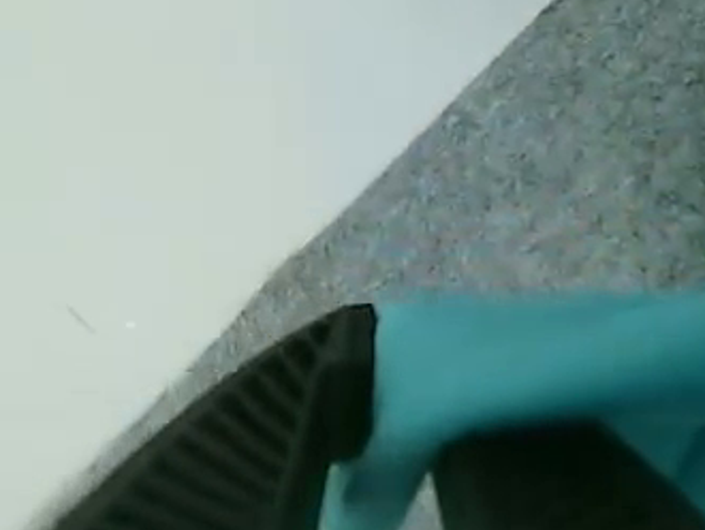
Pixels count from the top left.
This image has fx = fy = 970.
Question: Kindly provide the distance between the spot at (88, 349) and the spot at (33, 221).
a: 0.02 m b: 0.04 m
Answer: b

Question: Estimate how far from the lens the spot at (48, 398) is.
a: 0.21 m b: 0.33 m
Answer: b

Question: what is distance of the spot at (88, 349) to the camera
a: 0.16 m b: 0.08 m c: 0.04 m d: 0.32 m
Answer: d

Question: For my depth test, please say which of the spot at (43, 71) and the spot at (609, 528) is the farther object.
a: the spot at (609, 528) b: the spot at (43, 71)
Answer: b

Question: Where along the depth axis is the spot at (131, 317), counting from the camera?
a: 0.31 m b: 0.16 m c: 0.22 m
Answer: a

